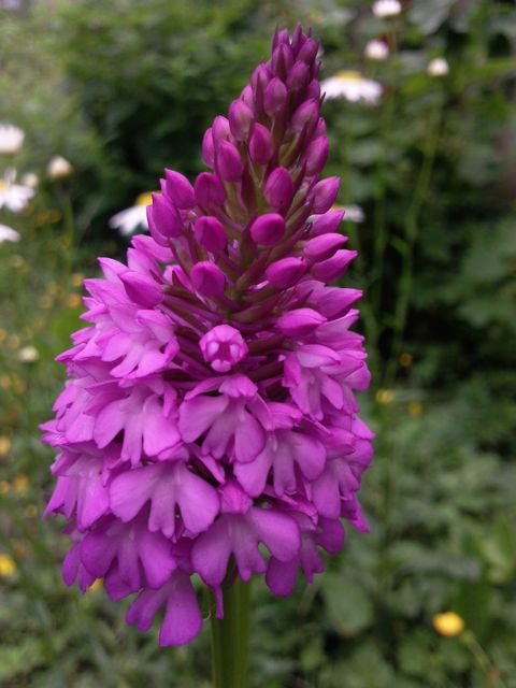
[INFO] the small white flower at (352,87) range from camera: 53.9 cm
